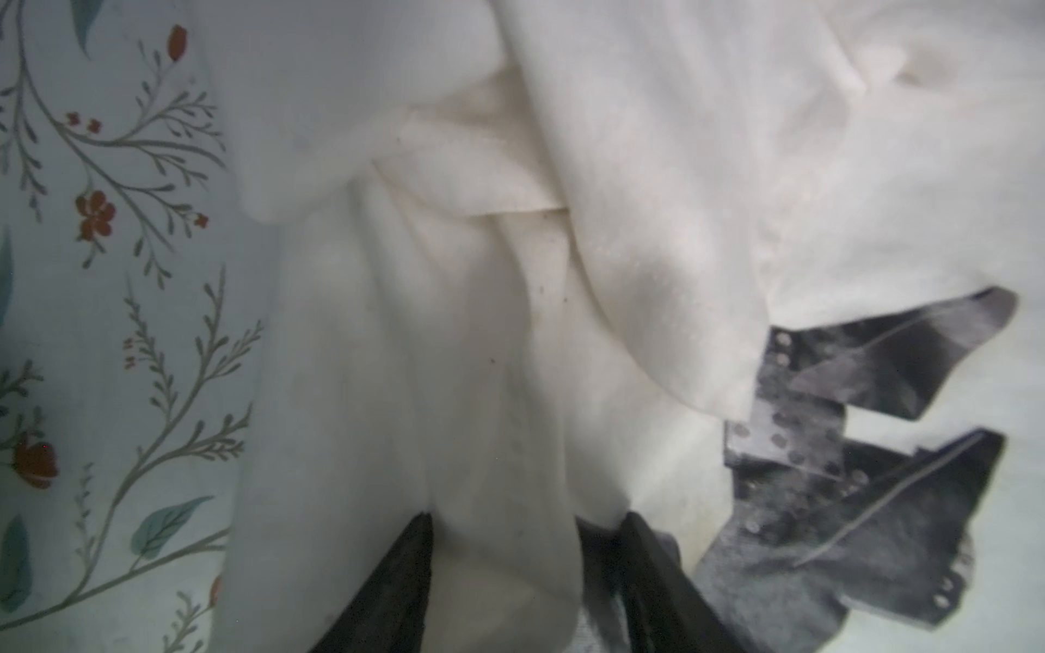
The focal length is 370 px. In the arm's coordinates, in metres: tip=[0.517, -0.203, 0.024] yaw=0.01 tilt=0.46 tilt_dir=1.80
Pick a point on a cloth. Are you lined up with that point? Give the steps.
Cloth: at (571, 189)
Where the gripper would land: (522, 527)
Error right in the picture ~ 0.013 m
Error up in the picture ~ 0.079 m
Picture right, in the arm's axes = (cos(yaw), sin(yaw)) = (cos(0.01), sin(0.01)) = (1.000, 0.010)
Picture up, in the arm's axes = (-sin(yaw), cos(yaw)) = (-0.010, 1.000)
Move = error right * picture right + error up * picture up = 0.013 * (1.000, 0.010) + 0.079 * (-0.010, 1.000) = (0.012, 0.079) m
New position = tip + move = (0.517, -0.203) + (0.012, 0.079) = (0.529, -0.124) m
Distance to move = sqrt(0.012**2 + 0.079**2) = 0.080 m
Lined up (within 0.02 m)? 0.080 >= 0.02, so no
